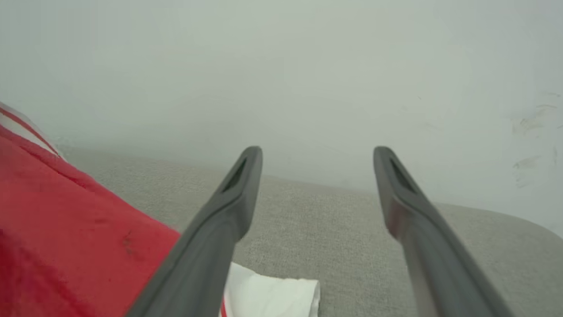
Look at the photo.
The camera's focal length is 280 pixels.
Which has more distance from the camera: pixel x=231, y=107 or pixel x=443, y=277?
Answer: Pixel x=231, y=107
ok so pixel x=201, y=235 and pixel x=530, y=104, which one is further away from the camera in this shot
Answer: Pixel x=530, y=104
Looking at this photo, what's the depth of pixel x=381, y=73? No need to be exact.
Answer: 52 cm
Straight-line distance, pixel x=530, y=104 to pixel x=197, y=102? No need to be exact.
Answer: 69 cm
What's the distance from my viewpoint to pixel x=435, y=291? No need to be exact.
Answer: 6 cm
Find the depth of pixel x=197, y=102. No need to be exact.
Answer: 65 cm
